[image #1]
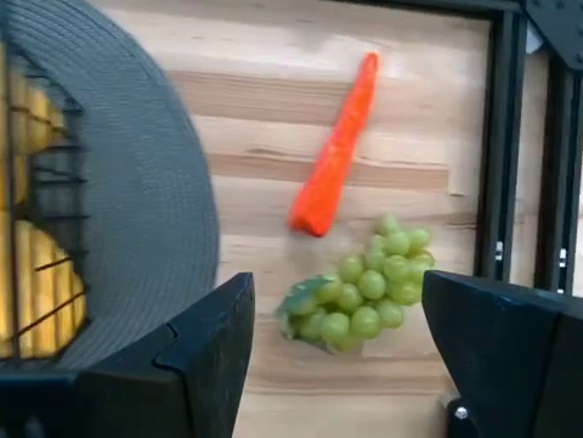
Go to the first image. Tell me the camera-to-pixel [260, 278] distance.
0.308 m, roughly.
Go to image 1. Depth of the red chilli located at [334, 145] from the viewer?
Estimated at 0.295 m.
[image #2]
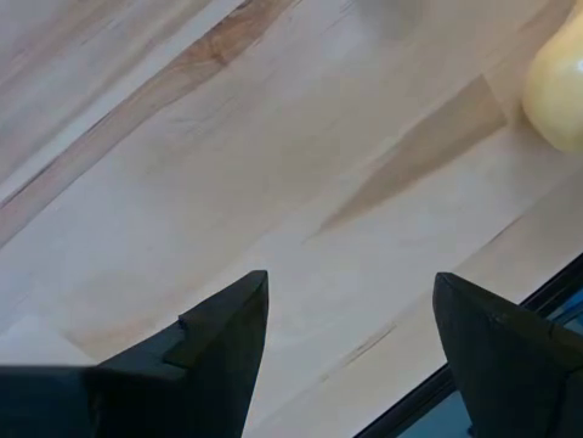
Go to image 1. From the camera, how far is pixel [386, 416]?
Its depth is about 0.317 m.
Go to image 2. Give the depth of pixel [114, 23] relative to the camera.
Maybe 0.169 m.
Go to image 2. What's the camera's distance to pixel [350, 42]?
0.180 m, roughly.
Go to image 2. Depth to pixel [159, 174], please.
About 0.187 m from the camera.
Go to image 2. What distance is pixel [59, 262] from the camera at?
It's about 0.193 m away.
